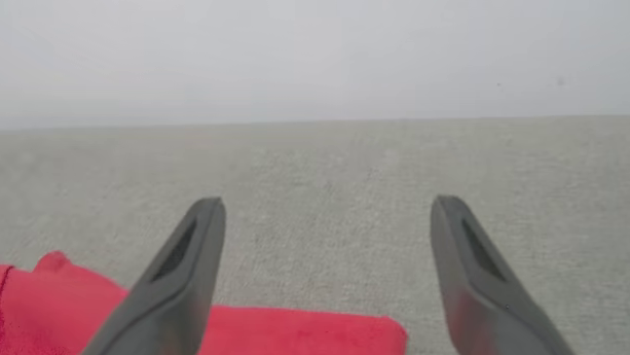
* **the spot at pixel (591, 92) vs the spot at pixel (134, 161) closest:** the spot at pixel (134, 161)
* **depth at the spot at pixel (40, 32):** 62.1 cm
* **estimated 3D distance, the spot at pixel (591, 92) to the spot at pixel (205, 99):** 46.3 cm
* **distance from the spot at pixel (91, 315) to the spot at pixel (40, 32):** 52.3 cm
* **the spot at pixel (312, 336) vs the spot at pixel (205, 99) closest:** the spot at pixel (312, 336)
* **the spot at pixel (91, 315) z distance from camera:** 23.0 cm
